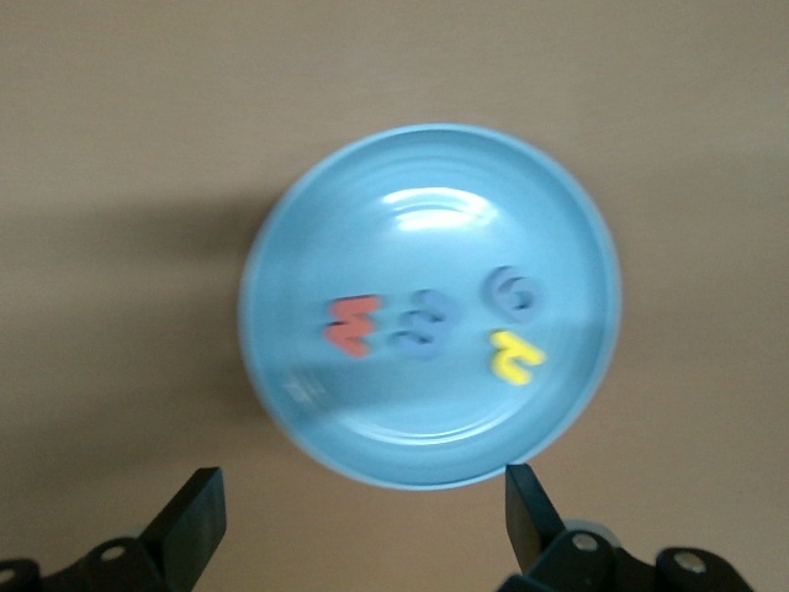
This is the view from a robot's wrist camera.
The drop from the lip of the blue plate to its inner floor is 0.8 inches.
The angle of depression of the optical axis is 76°.
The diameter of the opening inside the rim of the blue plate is 7.4 inches.
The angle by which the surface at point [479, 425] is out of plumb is 69°.
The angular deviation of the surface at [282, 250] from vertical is 53°.
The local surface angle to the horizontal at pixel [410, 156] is 32°.
